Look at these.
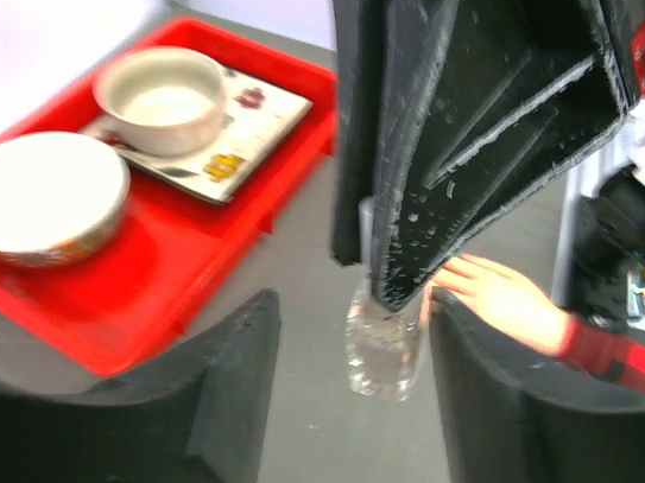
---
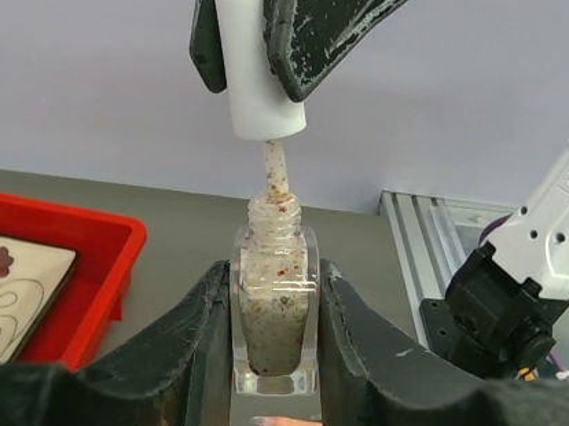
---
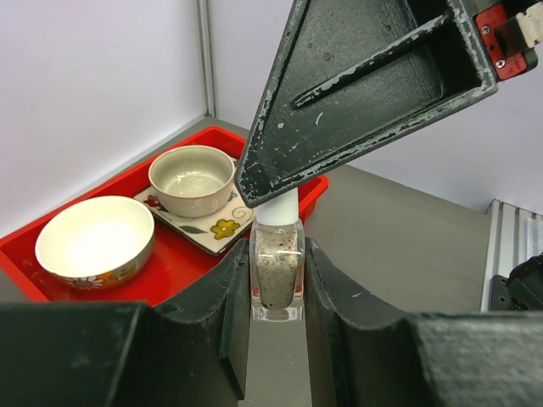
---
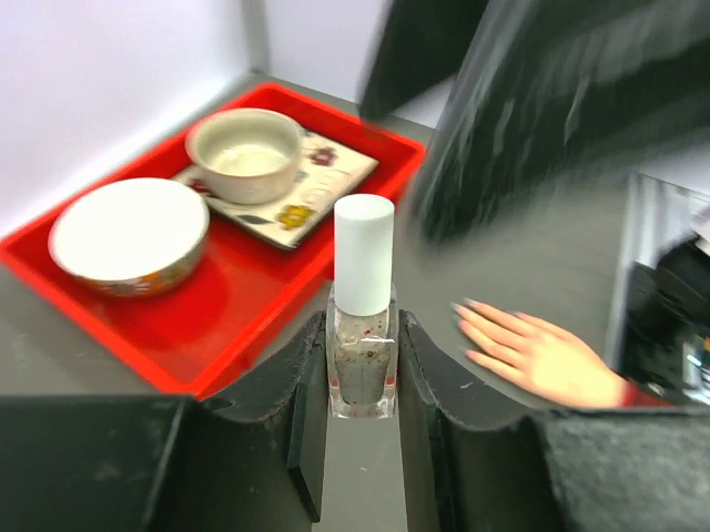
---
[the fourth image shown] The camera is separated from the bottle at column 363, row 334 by 11.7 cm.
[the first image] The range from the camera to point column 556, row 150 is 11.7 cm.
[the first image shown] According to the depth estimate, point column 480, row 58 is 10.1 cm from the camera.
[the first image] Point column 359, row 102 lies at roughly 11.5 cm from the camera.
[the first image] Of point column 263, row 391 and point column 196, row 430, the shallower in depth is point column 196, row 430.
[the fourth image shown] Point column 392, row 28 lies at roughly 13.9 cm from the camera.
